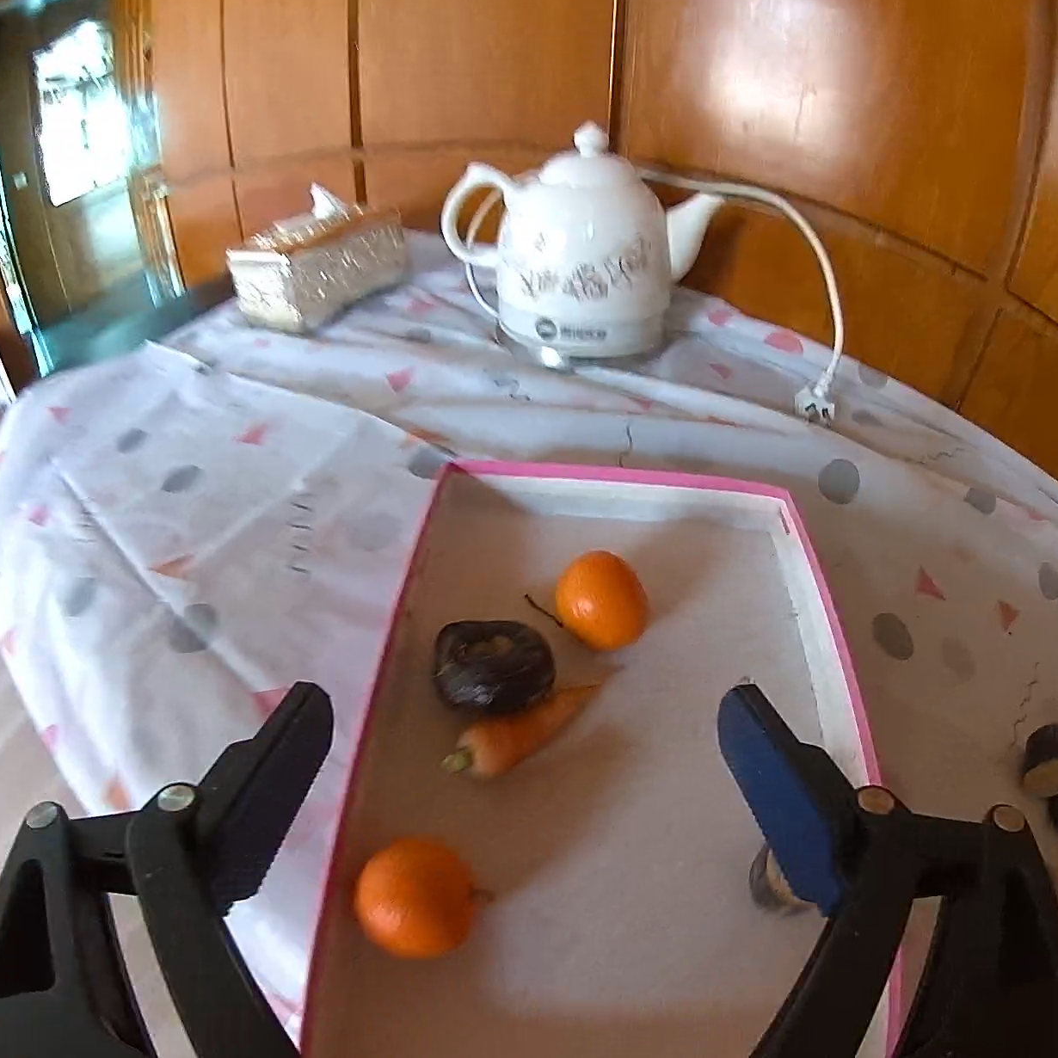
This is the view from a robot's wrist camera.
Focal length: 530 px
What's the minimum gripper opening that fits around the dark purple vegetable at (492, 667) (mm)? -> about 44 millimeters
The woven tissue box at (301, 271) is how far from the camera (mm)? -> about 427 millimeters
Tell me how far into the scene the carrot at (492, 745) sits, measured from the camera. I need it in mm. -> about 172 millimeters
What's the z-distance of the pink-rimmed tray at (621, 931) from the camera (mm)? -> about 141 millimeters
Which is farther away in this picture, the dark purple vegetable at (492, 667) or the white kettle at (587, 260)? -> the white kettle
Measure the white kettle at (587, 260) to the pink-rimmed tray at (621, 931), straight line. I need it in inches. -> about 15.6 inches
